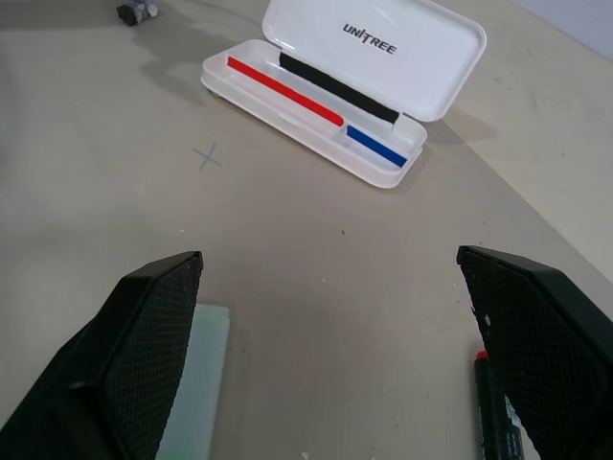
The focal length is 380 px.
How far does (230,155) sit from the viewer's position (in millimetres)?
293

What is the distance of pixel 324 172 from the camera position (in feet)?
0.97

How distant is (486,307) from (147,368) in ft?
0.24

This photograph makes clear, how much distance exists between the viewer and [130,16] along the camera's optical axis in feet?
1.20

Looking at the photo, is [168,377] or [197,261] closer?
[168,377]

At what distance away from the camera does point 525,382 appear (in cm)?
7.2

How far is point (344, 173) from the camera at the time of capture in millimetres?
299

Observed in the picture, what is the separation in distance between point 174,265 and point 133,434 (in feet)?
0.11

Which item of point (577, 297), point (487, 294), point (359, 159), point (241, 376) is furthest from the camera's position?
point (359, 159)

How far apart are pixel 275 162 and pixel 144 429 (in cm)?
24.7

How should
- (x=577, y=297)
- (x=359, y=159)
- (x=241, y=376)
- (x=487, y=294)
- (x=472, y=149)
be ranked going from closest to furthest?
(x=577, y=297) → (x=487, y=294) → (x=241, y=376) → (x=359, y=159) → (x=472, y=149)

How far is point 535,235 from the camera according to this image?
304 mm

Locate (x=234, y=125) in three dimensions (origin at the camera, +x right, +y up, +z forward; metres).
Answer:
(-0.056, 0.087, 0.313)

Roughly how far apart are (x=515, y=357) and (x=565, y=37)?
2.394ft

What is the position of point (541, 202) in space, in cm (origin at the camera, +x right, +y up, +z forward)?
(21.4, 2.4, 33.3)

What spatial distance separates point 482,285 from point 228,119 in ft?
0.89

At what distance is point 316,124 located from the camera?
0.31 meters

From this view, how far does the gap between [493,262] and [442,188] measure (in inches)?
9.60

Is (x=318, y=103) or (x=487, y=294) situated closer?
(x=487, y=294)

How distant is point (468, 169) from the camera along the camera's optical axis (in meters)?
0.34

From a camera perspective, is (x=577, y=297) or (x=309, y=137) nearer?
(x=577, y=297)

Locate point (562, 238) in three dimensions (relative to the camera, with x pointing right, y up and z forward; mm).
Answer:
(217, -7, 310)

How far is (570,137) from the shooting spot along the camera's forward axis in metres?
0.41
